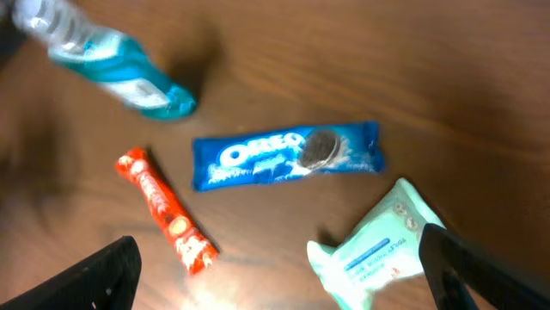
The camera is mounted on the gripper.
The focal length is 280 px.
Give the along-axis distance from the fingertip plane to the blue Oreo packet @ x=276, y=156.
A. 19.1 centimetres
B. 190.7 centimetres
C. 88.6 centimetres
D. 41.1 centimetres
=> A.
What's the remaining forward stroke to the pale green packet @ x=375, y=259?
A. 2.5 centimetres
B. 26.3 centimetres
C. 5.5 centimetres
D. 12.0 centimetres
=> D.
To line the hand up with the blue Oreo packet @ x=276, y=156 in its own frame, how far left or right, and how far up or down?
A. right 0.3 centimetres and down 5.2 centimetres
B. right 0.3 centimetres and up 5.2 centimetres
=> A.
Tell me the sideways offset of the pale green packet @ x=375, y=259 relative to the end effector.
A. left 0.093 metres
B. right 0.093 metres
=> B.
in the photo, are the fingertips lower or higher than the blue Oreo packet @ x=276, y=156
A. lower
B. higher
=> A.
